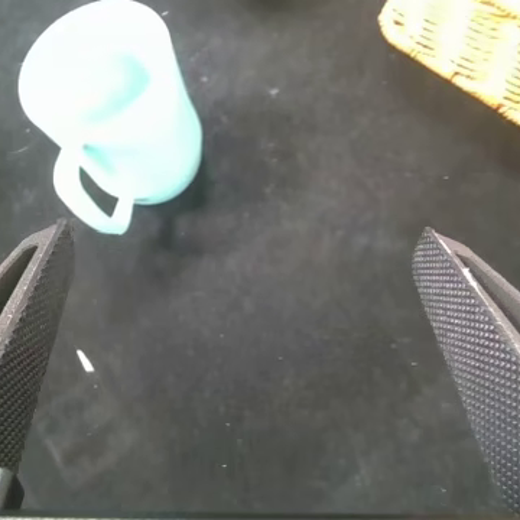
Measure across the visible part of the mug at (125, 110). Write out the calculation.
True size ~ 7.3 cm
Edges: (52, 140), (184, 87)
Size in pixels = sqrt((184 - 52)**2 + (140 - 87)**2) = 142 px
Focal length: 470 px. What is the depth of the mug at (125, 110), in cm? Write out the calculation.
Distance from the camera = focal length * true size / size in pixels = 470 * 7.3 / 142 = 24.2 cm
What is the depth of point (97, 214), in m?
0.25
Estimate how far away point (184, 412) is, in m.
0.26
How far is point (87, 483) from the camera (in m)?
0.26
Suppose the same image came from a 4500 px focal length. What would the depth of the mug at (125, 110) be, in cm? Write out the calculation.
Distance from the camera = focal length * true size / size in pixels = 4500 * 7.3 / 142 = 231.3 cm
